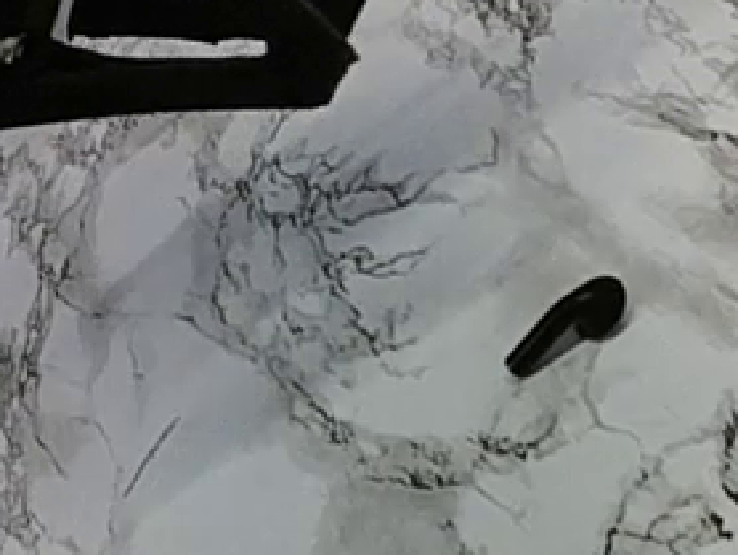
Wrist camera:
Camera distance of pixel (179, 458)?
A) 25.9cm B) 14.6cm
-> A
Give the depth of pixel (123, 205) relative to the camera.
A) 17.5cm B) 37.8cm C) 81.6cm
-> B
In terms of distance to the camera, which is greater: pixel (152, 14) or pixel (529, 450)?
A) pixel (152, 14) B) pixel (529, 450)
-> A
